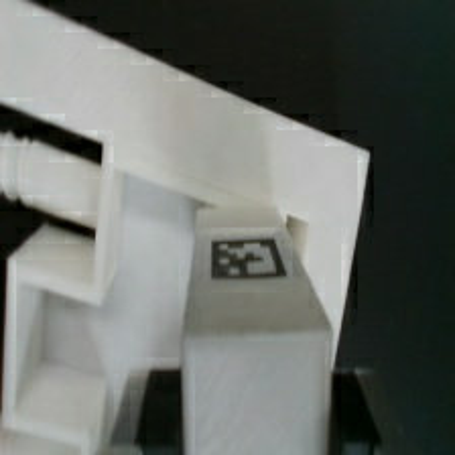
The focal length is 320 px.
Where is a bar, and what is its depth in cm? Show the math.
Pixel: (252, 326)
Edges: (185, 331), (330, 331)
Span in the image = 330 - 185 = 145 px
Actual span ≈ 2.9 cm
Depth = focal length · actual span / span in the image = 320 · 2.9 / 145 = 6.4 cm
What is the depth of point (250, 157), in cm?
12.3
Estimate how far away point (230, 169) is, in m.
0.123
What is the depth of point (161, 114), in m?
0.118
